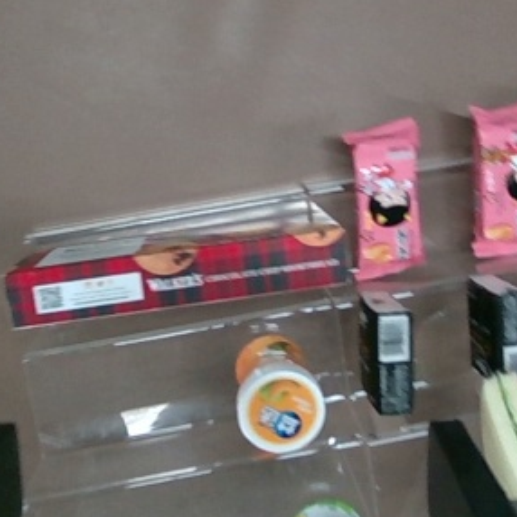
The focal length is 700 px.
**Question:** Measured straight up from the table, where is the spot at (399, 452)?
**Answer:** 5.5 cm

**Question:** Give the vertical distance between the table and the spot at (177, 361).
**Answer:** 2.6 cm

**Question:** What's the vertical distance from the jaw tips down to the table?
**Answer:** 44.8 cm

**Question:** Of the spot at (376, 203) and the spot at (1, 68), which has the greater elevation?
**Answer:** the spot at (376, 203)

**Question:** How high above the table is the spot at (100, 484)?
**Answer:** 13.1 cm

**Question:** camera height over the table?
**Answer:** 59.9 cm

